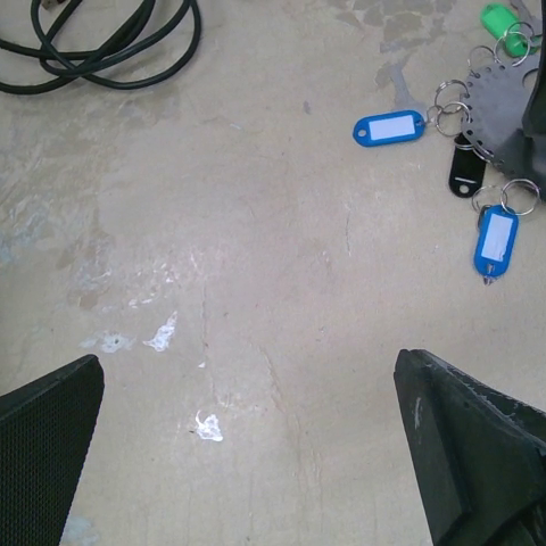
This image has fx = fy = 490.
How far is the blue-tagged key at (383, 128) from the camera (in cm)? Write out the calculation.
Real span ≈ 5.0 cm
Edge pixels: (352, 133), (424, 123)
Apparent span = sqrt((424 - 352)^2 + (133 - 123)^2) = 73 px
Distance from the camera = focal length * real span / apparent span = 490 * 5.0 / 73 = 33.6 cm
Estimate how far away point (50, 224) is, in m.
0.365
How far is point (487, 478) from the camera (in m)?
0.086
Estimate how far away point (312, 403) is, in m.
0.313
